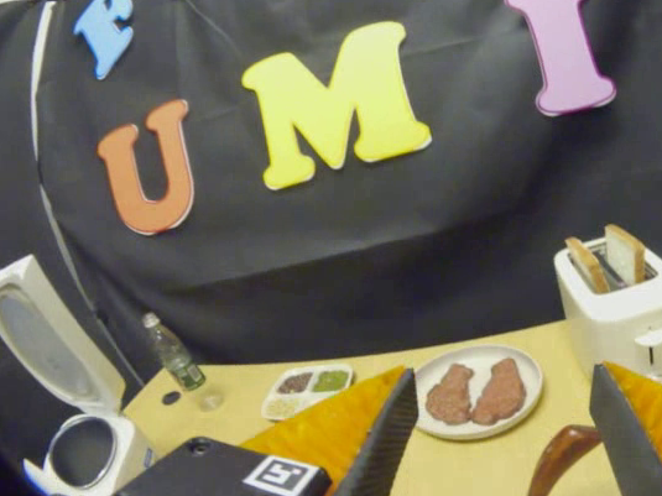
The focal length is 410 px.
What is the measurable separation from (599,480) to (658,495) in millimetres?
336

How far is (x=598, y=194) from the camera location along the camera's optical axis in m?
0.625

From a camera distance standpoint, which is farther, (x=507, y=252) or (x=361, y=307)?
(x=361, y=307)

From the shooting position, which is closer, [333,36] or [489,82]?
[489,82]

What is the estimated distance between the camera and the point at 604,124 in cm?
58.5

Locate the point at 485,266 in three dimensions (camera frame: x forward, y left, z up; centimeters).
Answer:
(73.2, -29.7, -4.3)

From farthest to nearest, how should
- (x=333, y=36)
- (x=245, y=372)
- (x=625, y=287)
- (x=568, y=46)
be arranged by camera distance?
(x=245, y=372)
(x=333, y=36)
(x=568, y=46)
(x=625, y=287)

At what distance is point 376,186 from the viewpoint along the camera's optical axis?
2.517 feet

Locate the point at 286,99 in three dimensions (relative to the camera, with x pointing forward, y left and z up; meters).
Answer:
(0.789, 0.115, 0.338)

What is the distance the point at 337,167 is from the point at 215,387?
1.896 ft

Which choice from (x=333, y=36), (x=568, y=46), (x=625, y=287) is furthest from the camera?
(x=333, y=36)

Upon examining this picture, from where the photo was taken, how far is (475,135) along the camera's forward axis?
26.40 inches

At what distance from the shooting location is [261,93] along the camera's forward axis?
2.622 ft

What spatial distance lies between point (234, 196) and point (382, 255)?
356 millimetres

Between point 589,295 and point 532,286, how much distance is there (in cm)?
37.9

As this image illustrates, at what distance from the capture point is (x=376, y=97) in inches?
28.83

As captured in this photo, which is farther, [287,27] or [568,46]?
[287,27]

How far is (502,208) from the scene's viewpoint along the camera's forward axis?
0.691 meters

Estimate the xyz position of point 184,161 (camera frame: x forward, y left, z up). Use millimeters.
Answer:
(868, 356, 206)

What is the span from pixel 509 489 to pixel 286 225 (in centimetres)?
67.2

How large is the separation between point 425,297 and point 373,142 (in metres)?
0.361

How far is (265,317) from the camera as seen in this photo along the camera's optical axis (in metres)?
0.905

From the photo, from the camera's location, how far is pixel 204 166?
86.1 centimetres
